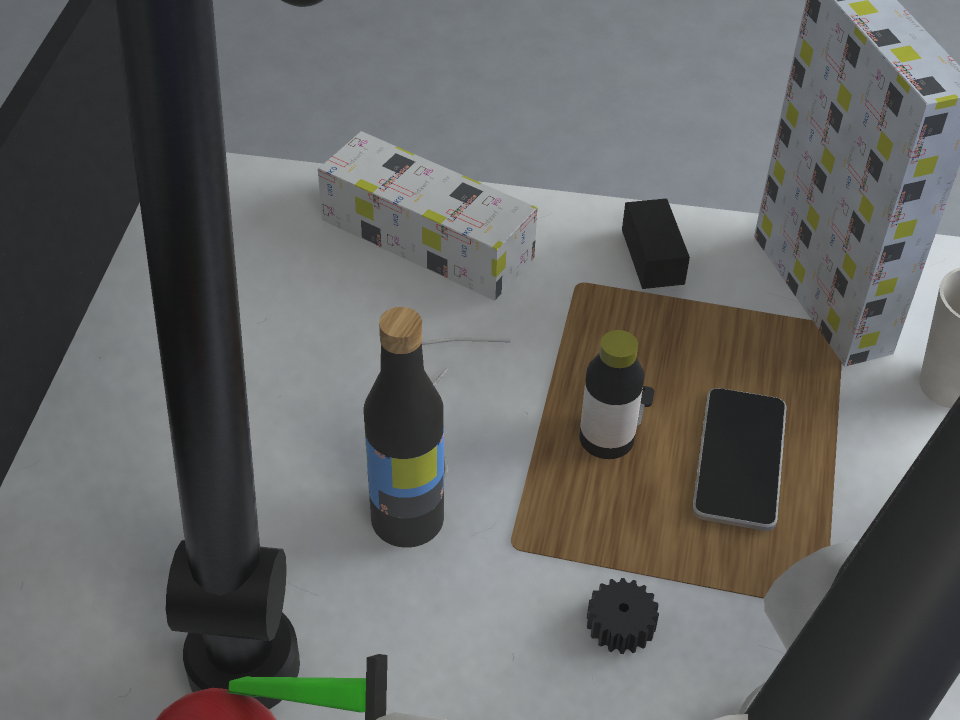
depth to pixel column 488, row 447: 1.191 m.
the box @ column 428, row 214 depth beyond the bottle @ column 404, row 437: 0.275 m.
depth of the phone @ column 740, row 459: 1.174 m.
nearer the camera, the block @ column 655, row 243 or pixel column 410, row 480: Pixel column 410, row 480.
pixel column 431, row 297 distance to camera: 1.312 m.
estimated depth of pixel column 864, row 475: 1.177 m.
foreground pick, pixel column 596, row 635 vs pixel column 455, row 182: Pixel column 596, row 635.
